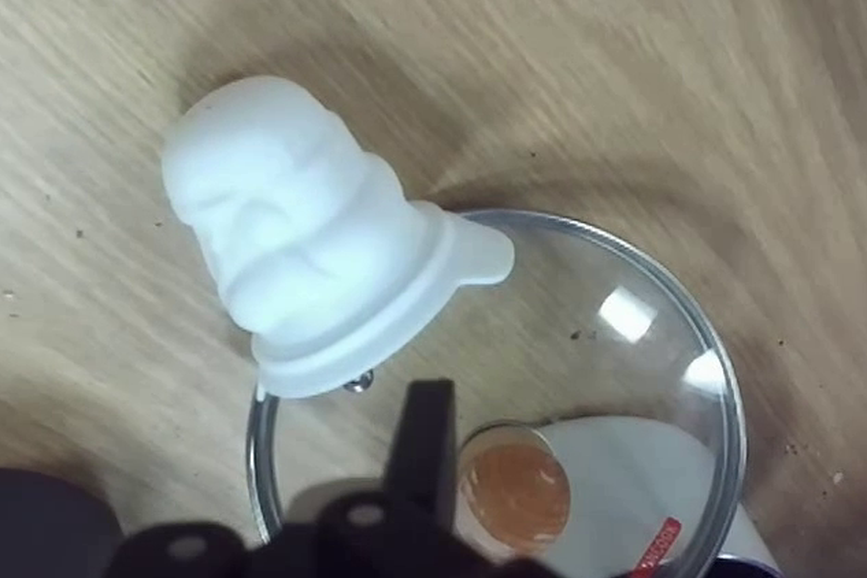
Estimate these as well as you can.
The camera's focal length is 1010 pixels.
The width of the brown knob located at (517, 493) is 3 centimetres.
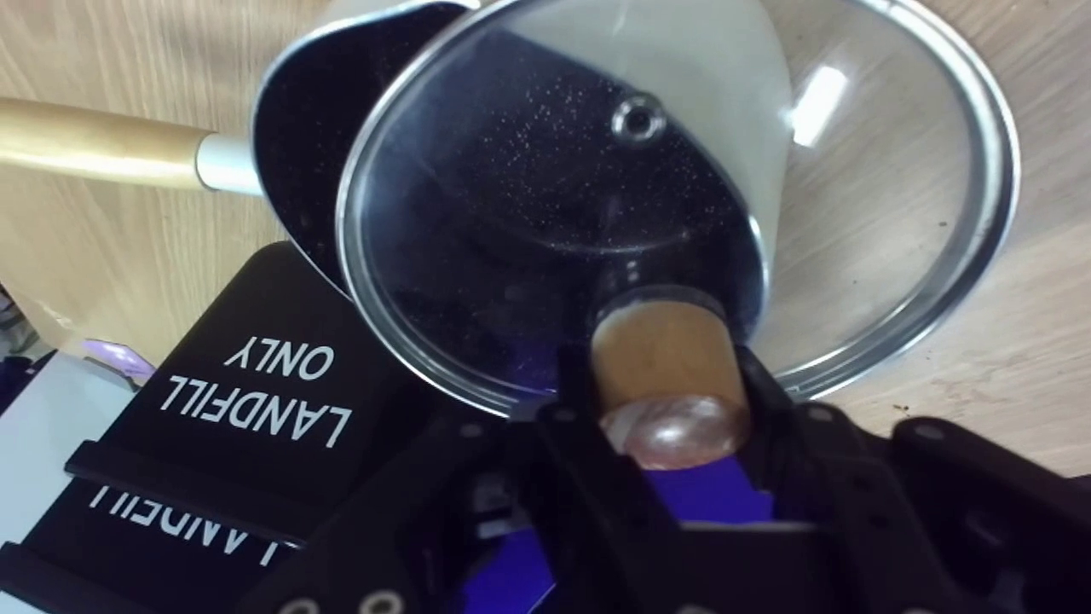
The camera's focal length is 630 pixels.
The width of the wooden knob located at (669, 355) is 3 centimetres.
